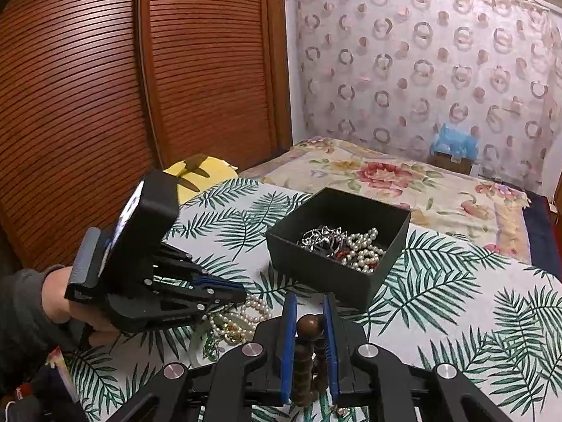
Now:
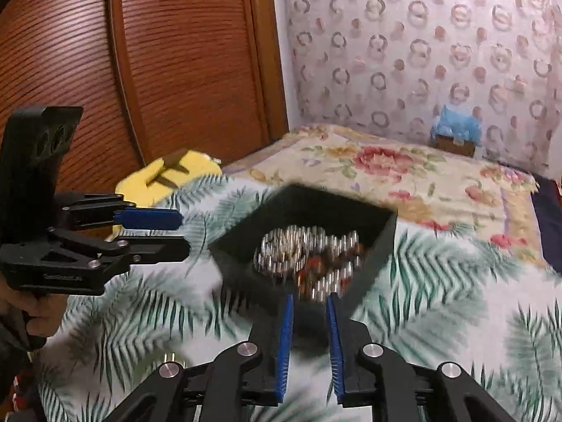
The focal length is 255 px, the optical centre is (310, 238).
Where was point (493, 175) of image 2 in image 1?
[487, 191]
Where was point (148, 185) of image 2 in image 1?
hidden
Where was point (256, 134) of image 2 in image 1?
[266, 144]
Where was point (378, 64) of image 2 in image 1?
[382, 82]
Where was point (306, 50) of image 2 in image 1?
[314, 65]
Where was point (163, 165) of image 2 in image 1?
[185, 168]
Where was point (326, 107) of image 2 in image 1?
[331, 121]
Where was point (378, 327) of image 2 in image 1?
[398, 297]
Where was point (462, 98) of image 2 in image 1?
[461, 117]
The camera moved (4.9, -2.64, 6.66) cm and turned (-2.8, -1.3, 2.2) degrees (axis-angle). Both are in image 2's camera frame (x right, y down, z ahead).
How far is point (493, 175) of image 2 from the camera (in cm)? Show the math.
Same point in image 1: (487, 191)
Lens distortion: too large to triangulate
Depth ≈ 92.6 cm
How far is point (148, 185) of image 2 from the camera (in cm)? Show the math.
Same point in image 1: hidden, so can't triangulate
Depth ≈ 62.5 cm
